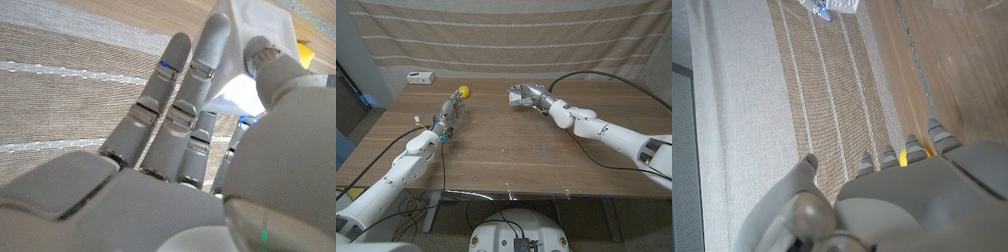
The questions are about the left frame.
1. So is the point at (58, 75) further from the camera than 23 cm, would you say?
Yes
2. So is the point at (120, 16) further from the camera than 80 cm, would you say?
No
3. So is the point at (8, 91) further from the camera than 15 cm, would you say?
Yes
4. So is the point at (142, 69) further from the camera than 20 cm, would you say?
Yes
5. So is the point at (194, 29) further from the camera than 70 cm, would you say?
No
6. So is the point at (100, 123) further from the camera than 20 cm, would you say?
Yes
